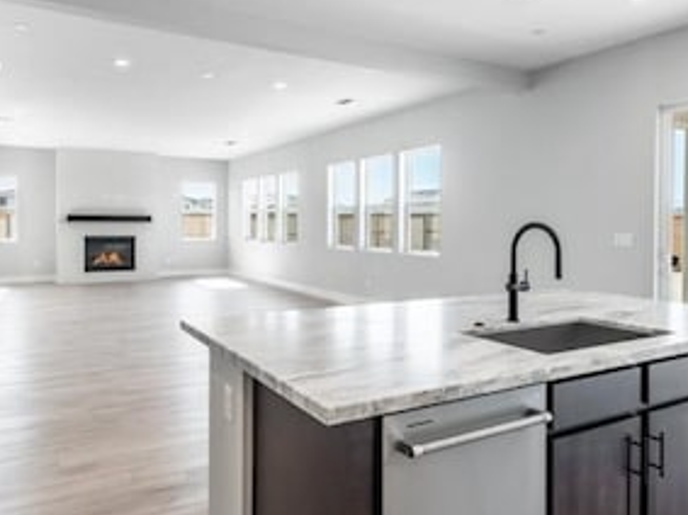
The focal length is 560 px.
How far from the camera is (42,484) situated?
2786mm

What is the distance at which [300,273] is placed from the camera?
10425 mm

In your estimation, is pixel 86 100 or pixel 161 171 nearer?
pixel 86 100

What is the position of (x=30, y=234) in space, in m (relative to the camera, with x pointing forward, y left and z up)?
(11.22, 6.49, 0.52)

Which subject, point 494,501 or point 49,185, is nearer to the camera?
point 494,501

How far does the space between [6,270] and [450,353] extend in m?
11.8

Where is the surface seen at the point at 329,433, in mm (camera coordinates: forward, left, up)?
(1373, 41, -419)

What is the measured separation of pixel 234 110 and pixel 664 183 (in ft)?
17.6

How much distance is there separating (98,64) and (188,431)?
3.89 meters

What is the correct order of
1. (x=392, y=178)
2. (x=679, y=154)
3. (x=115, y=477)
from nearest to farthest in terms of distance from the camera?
(x=115, y=477) → (x=679, y=154) → (x=392, y=178)

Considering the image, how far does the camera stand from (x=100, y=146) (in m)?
11.0

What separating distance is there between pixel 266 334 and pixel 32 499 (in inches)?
64.3

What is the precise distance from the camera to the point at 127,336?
20.7 feet

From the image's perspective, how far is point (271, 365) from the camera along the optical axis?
1536mm

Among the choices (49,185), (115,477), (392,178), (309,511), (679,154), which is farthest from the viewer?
(49,185)

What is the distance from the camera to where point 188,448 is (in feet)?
10.7

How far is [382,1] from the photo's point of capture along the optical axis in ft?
12.8

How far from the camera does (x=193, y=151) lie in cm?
1178

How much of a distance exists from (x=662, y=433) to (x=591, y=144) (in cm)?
390

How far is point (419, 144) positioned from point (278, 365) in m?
6.52

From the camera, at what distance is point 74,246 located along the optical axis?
11.2 metres

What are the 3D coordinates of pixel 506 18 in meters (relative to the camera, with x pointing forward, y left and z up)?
(4.25, -1.25, 1.87)

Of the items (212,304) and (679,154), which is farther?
(212,304)
